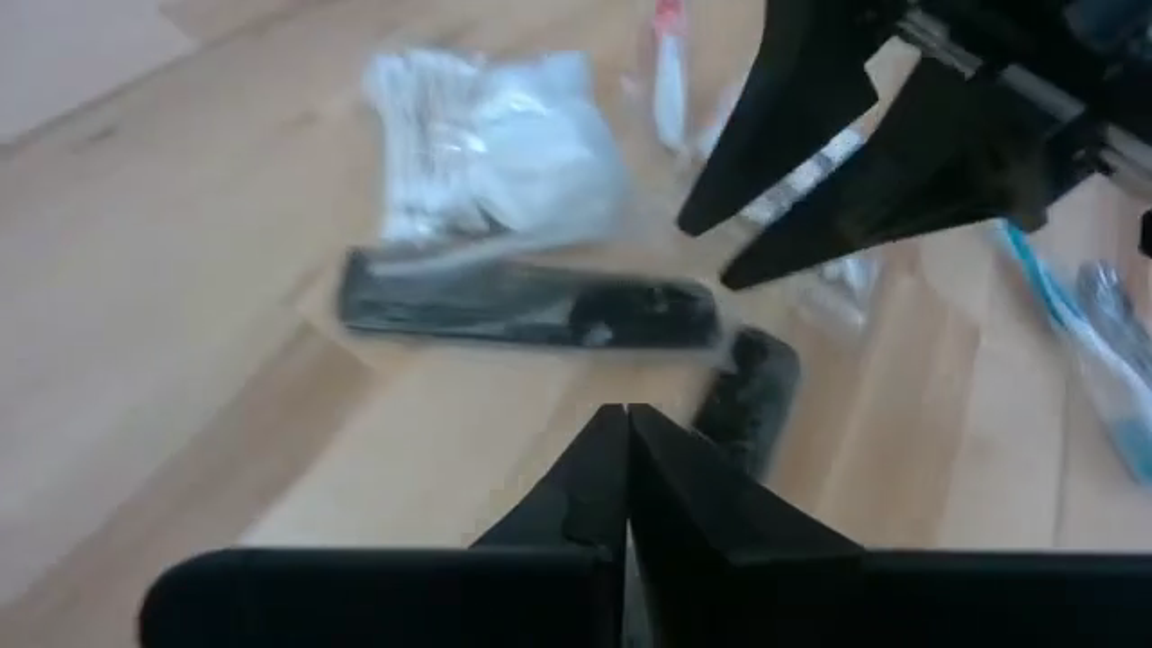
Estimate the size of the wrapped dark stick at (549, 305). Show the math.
Actual span ≈ 12.7 cm
Endpoints: (339, 289), (718, 319)
Apparent span = √((718 − 339)² + (319 − 289)²) = 380 px
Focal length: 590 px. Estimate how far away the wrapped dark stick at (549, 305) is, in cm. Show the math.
Depth = focal length × actual span ÷ apparent span = 590 × 12.7 ÷ 380 = 19.7 cm
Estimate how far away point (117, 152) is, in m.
0.176
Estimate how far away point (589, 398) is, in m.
0.183
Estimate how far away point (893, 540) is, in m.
0.190
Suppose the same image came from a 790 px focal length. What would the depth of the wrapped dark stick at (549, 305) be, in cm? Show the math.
Depth = focal length × actual span ÷ apparent span = 790 × 12.7 ÷ 380 = 26.4 cm
